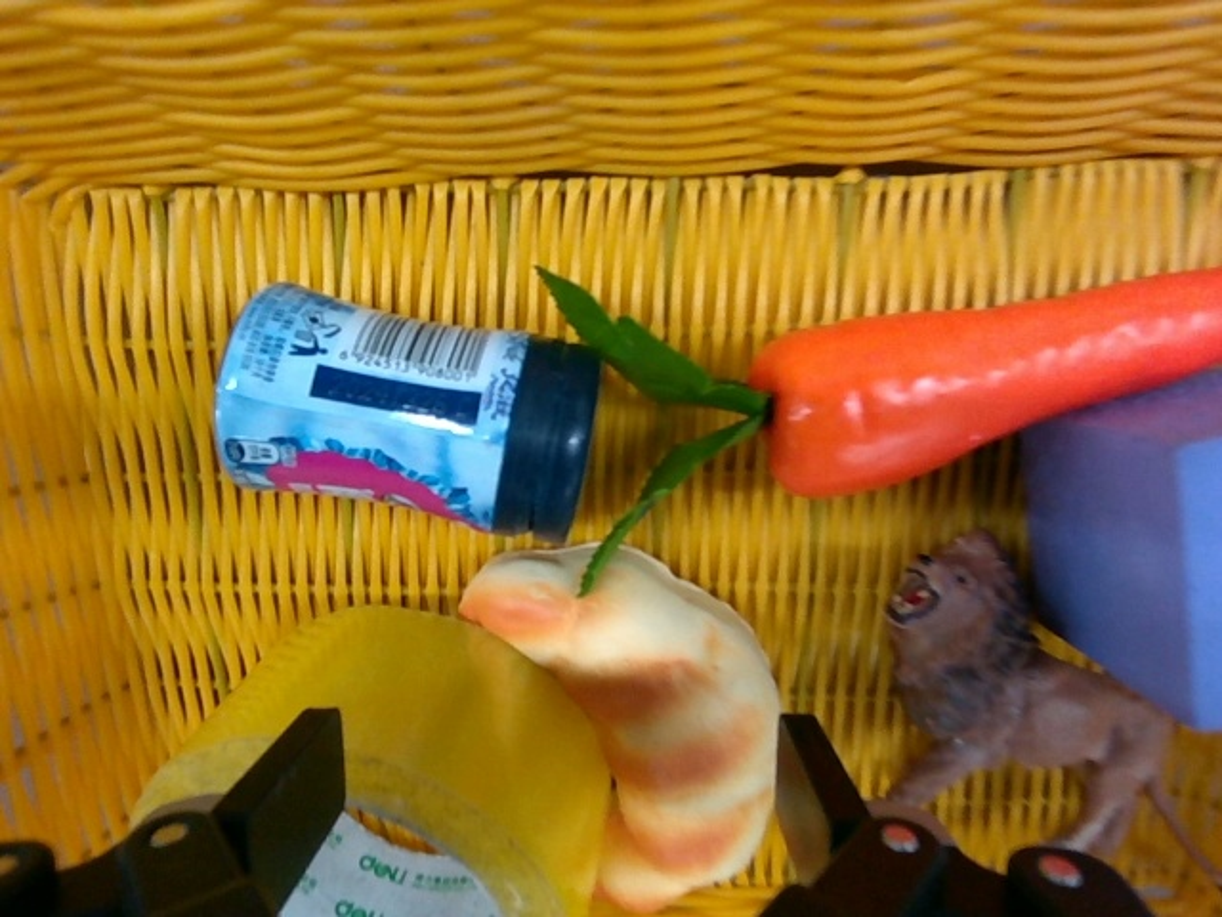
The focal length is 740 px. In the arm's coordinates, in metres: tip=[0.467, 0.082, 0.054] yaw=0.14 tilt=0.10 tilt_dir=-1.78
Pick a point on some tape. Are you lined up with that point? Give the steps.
Tape: pixel (468, 749)
Going straight down, the gripper lands at: (575, 679)
Error right in the picture ≈ -0.022 m
Error up in the picture ≈ -0.004 m
Picture right, in the arm's axes = (cos(yaw), sin(yaw)) = (cos(0.14), sin(0.14)) = (0.990, 0.140)
Picture up, in the arm's axes = (-sin(yaw), cos(yaw)) = (-0.140, 0.990)
Move = error right × picture right + error up × picture up = -0.022 × (0.990, 0.140) + (-0.004) × (-0.140, 0.990) = (-0.021, -0.007) m
Goal = tip + move = (0.467, 0.082) + (-0.021, -0.007) = (0.446, 0.075) m
Length of the move = √((-0.021)² + (-0.007)²) = 0.022 m
Lined up (within 0.02 m)? 0.022 ≥ 0.02, so no
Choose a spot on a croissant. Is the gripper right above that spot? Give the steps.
Croissant: pixel (669, 673)
Going straight down, the gripper lands at: (575, 679)
Error right in the picture ≈ 0.024 m
Error up in the picture ≈ 0.003 m
Picture right, in the arm's axes = (cos(yaw), sin(yaw)) = (cos(0.14), sin(0.14)) = (0.990, 0.140)
Picture up, in the arm's axes = (-sin(yaw), cos(yaw)) = (-0.140, 0.990)
Move = error right × picture right + error up × picture up = 0.024 × (0.990, 0.140) + 0.003 × (-0.140, 0.990) = (0.023, 0.006) m
Goal = tip + move = (0.467, 0.082) + (0.023, 0.006) = (0.490, 0.088) m
Length of the move = √(0.023² + 0.006²) = 0.024 m
Lined up (within 0.02 m)? 0.024 ≥ 0.02, so no
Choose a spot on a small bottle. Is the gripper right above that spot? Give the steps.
Small bottle: pixel (464, 425)
Going straight down, the gripper lands at: (575, 679)
Error right in the picture ≈ -0.021 m
Error up in the picture ≈ 0.068 m
Picture right, in the arm's axes = (cos(yaw), sin(yaw)) = (cos(0.14), sin(0.14)) = (0.990, 0.140)
Picture up, in the arm's axes = (-sin(yaw), cos(yaw)) = (-0.140, 0.990)
Move = error right × picture right + error up × picture up = -0.021 × (0.990, 0.140) + 0.068 × (-0.140, 0.990) = (-0.030, 0.064) m
Goal = tip + move = (0.467, 0.082) + (-0.030, 0.064) = (0.437, 0.146) m
Length of the move = √((-0.030)² + 0.064²) = 0.071 m
Lined up (within 0.02 m)? 0.071 ≥ 0.02, so no
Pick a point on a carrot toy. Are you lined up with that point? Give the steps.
Carrot toy: pixel (863, 402)
Going straight down, the gripper lands at: (575, 679)
Error right in the picture ≈ 0.067 m
Error up in the picture ≈ 0.069 m
Picture right, in the arm's axes = (cos(yaw), sin(yaw)) = (cos(0.14), sin(0.14)) = (0.990, 0.140)
Picture up, in the arm's axes = (-sin(yaw), cos(yaw)) = (-0.140, 0.990)
Move = error right × picture right + error up × picture up = 0.067 × (0.990, 0.140) + 0.069 × (-0.140, 0.990) = (0.057, 0.078) m
Goal = tip + move = (0.467, 0.082) + (0.057, 0.078) = (0.524, 0.160) m
Length of the move = √(0.057² + 0.078²) = 0.097 m
Lined up (within 0.02 m)? 0.097 ≥ 0.02, so no
